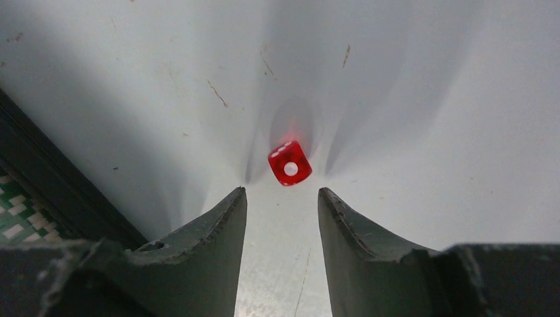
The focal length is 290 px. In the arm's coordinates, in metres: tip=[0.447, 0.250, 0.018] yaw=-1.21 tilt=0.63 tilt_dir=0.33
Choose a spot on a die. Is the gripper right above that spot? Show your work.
Die: at (288, 162)
Spot straight below the gripper: (280, 187)
Offset right in the image ≈ 0.004 m
Offset up in the image ≈ 0.019 m
Image right, in the arm's axes = (cos(yaw), sin(yaw)) = (cos(-1.21), sin(-1.21)) = (0.353, -0.936)
Image up, in the arm's axes = (-sin(yaw), cos(yaw)) = (0.936, 0.353)
Move = offset right * image right + offset up * image up = 0.004 * (0.353, -0.936) + 0.019 * (0.936, 0.353) = (0.019, 0.003) m
Target = tip + move = (0.447, 0.250) + (0.019, 0.003) = (0.466, 0.253) m
Length of the move = sqrt(0.019^2 + 0.003^2) = 0.019 m
Lined up (within 0.02 m)? 0.019 < 0.02, so yes
